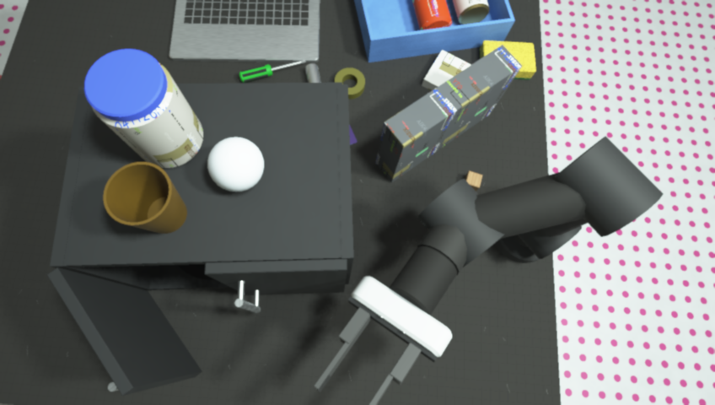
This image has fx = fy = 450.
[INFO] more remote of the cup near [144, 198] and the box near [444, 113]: The box
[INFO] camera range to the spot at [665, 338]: 56.4 inches
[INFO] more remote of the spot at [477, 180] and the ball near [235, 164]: The spot at [477, 180]
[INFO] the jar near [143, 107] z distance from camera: 17.9 inches
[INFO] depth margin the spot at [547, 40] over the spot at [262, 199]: 46.1 inches
